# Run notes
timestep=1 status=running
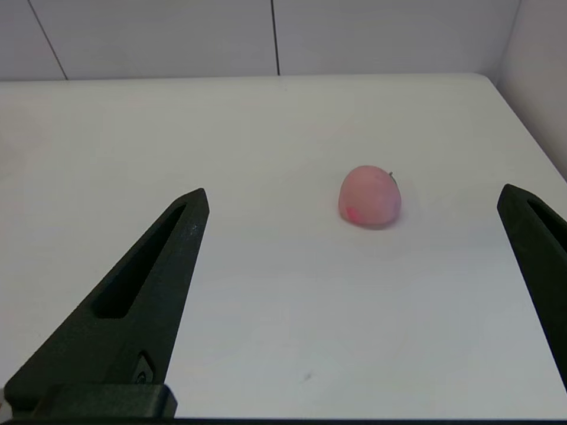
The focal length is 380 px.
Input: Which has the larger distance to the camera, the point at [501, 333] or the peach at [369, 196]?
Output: the peach at [369, 196]
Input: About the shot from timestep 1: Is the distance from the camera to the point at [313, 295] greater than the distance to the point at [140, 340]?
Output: yes
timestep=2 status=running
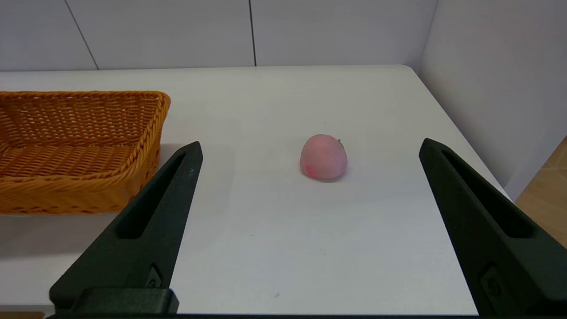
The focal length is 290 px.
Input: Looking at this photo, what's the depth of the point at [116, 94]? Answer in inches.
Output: 17.2 inches
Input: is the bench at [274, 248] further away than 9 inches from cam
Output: yes
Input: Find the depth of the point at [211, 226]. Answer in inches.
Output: 13.9 inches
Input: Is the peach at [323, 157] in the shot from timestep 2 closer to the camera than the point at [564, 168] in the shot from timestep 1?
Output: yes
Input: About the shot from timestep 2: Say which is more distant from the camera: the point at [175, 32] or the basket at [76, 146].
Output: the point at [175, 32]
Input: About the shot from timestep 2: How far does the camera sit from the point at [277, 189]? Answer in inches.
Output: 15.5 inches
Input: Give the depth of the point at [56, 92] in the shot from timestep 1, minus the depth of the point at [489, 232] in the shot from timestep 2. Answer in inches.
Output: 27.3 inches
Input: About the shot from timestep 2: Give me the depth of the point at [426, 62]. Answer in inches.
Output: 25.9 inches
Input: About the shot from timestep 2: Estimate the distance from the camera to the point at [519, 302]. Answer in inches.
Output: 2.7 inches
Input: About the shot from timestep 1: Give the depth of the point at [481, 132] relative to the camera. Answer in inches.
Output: 20.2 inches
